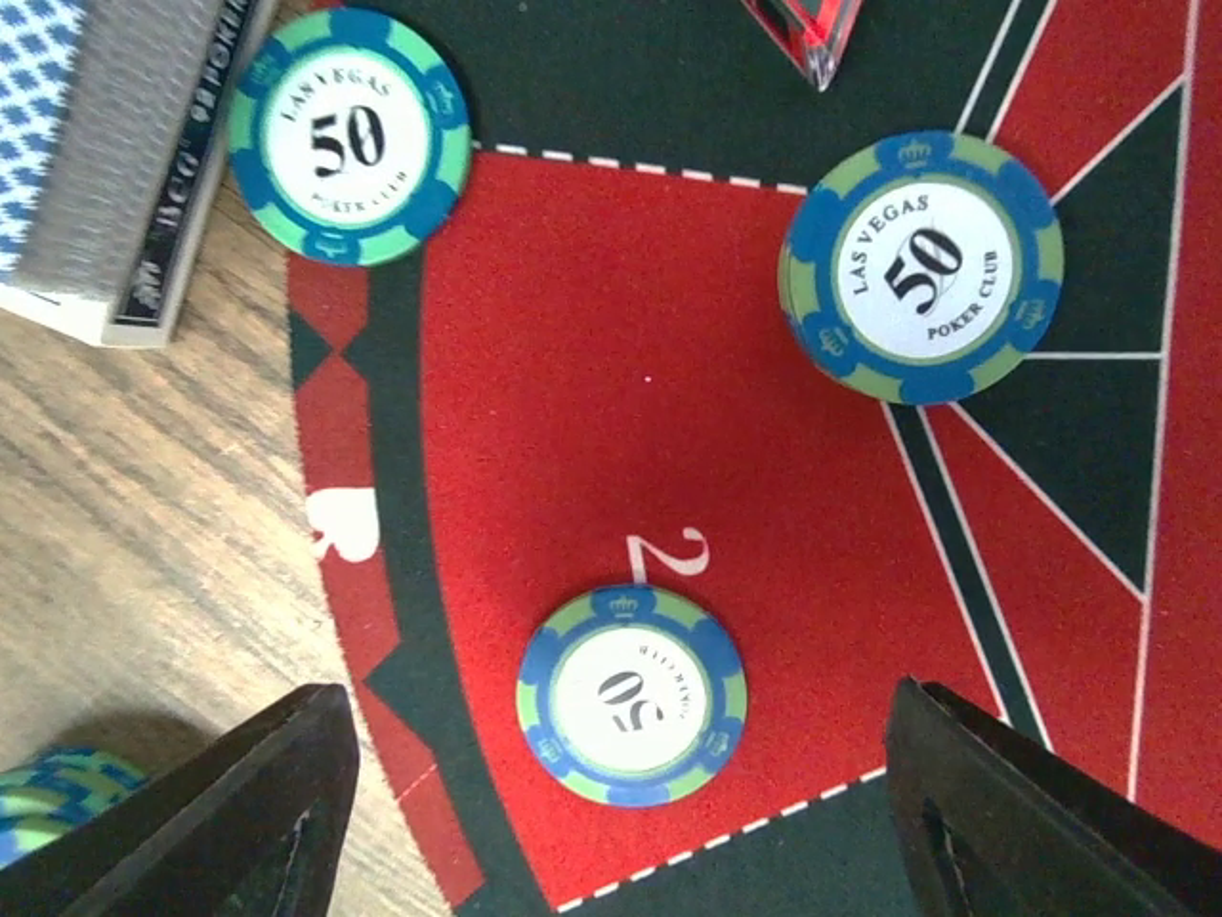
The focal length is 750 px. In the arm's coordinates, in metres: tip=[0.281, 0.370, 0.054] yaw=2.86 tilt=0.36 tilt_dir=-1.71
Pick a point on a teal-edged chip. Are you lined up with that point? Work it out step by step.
Teal-edged chip: at (350, 132)
Spot straight below the gripper: (629, 643)
Offset right in the picture ≈ -0.045 m
Offset up in the picture ≈ 0.085 m
Picture right, in the arm's axes = (cos(yaw), sin(yaw)) = (cos(2.86), sin(2.86)) = (-0.961, 0.278)
Picture up, in the arm's axes = (-sin(yaw), cos(yaw)) = (-0.278, -0.961)
Move = offset right × picture right + offset up × picture up = -0.045 × (-0.961, 0.278) + 0.085 × (-0.278, -0.961) = (0.020, -0.094) m
Goal = tip + move = (0.281, 0.370) + (0.020, -0.094) = (0.301, 0.276) m
Length of the move = √(0.020² + (-0.094)²) = 0.096 m
Lined up (within 0.02 m)? 0.096 ≥ 0.02, so no
